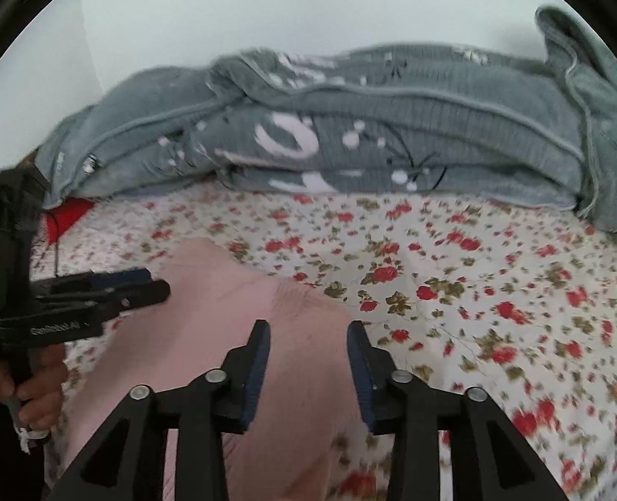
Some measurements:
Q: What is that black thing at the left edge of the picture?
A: It is a black gripper-like device with a person's hand holding it.
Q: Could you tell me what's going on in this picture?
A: Black gripper jaws reach toward a crumpled pink cloth on a floral-printed bed cover, with a second hand-held device at the left and a heap of grey-blue bedding behind.
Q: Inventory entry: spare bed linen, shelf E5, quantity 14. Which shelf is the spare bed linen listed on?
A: The spare bed linen is listed on shelf E5.
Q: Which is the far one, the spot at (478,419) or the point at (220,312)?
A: the point at (220,312)
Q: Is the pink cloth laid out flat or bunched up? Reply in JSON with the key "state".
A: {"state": "bunched up"}
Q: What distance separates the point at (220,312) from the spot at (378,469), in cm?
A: ~16.1 centimeters
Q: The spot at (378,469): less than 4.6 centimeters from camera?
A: no
